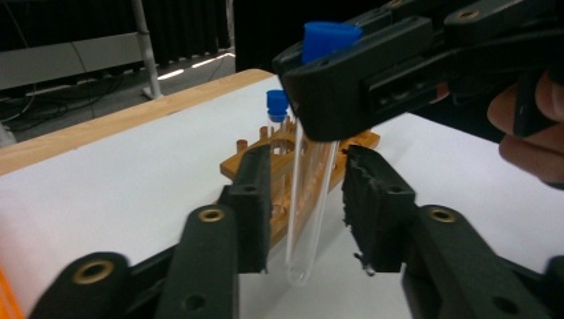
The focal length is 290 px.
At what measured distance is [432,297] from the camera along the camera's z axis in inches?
2.53

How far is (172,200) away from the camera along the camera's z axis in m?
0.287

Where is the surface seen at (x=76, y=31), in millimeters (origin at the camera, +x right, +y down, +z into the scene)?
(-1158, -726, 1611)

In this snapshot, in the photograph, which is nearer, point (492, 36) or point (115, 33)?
point (492, 36)

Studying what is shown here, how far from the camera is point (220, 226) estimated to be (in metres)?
0.069

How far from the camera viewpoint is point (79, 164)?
32.0 cm

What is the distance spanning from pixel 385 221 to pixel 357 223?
0.017m

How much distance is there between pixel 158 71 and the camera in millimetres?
2142

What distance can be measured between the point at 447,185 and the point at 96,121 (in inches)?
19.24

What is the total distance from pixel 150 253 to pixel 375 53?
23.2 centimetres

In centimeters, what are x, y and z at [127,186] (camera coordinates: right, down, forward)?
(-16.0, 2.8, 29.7)

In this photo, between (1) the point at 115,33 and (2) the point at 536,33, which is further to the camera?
(1) the point at 115,33

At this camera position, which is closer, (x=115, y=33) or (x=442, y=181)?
(x=442, y=181)

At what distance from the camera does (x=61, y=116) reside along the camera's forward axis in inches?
61.74

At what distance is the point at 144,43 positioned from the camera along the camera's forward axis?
5.106 feet

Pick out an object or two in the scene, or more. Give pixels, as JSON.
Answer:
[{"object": "clear tube", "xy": [311, 200]}]

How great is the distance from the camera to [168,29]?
2.098m

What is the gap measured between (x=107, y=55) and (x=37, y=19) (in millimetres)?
359
